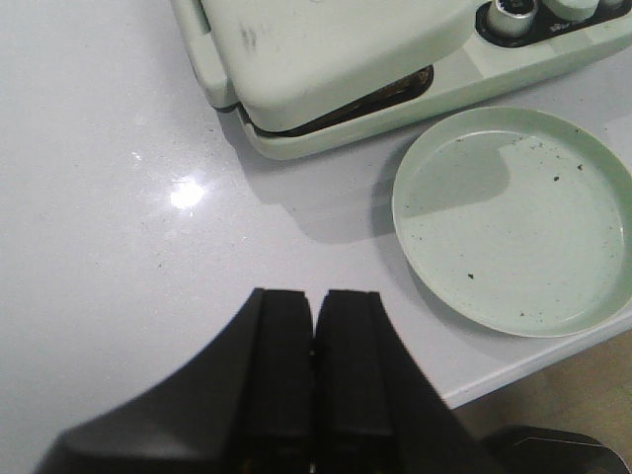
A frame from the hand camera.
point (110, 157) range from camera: 41 centimetres.
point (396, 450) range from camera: 7 centimetres.
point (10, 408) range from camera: 33 centimetres.
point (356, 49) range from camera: 30 centimetres.
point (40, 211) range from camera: 39 centimetres.
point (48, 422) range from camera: 32 centimetres.
